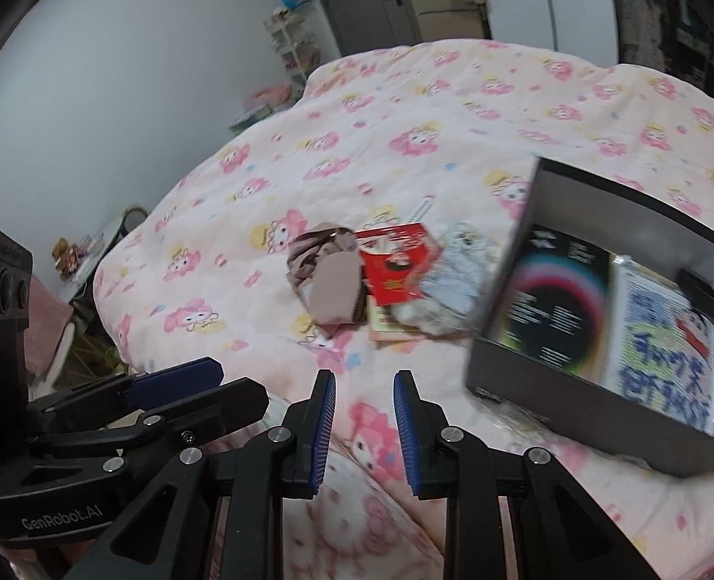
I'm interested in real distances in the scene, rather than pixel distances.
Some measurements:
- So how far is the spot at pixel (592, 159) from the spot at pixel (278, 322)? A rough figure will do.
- 57cm.
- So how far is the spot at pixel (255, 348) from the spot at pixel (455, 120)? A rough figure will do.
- 51cm.
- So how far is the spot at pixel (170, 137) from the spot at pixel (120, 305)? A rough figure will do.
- 174cm.
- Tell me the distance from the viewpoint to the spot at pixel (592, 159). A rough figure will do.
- 35cm.
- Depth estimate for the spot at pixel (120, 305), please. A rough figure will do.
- 42cm.
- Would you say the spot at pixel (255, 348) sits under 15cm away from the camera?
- No.
